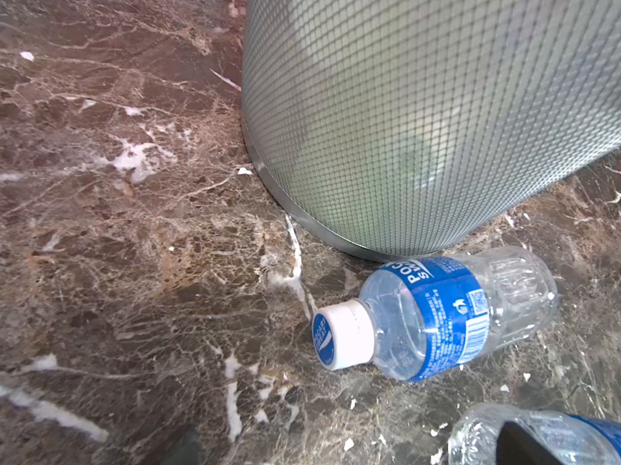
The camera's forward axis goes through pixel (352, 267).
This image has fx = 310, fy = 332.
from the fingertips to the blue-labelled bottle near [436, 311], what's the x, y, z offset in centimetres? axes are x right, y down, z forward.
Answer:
(4.6, -2.6, 6.3)
